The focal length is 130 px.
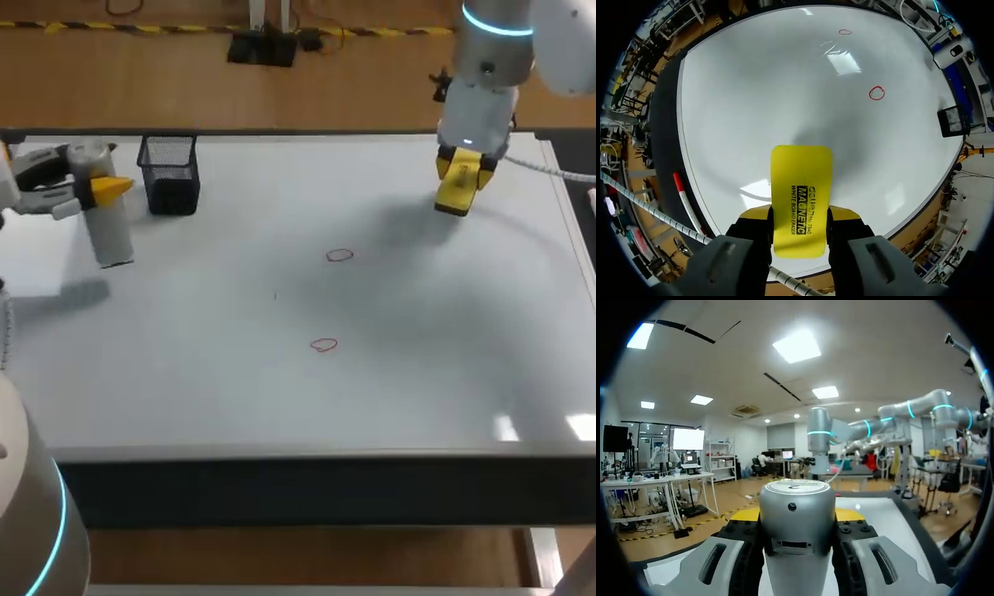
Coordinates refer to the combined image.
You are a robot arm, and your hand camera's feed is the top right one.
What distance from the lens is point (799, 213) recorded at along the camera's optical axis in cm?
9.0

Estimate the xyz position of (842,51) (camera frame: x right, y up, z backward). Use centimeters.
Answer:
(7.7, 18.2, -17.7)

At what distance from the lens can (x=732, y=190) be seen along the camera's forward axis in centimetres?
16.7

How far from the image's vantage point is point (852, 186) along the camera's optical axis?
172 millimetres

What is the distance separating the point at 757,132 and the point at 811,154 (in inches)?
4.06

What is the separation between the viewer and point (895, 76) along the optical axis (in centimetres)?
18.0

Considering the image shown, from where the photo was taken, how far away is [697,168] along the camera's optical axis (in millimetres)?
165

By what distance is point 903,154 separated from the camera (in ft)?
0.578

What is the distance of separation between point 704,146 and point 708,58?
19.1cm

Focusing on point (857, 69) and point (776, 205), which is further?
point (857, 69)

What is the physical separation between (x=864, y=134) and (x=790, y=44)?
20.1 cm

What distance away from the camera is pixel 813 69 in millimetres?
174

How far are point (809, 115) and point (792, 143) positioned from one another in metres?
0.045

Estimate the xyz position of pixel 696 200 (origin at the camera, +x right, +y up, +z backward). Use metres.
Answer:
(-0.187, -0.090, -0.165)

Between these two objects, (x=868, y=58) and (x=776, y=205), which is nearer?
(x=776, y=205)

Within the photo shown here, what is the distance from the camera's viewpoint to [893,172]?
0.573 feet
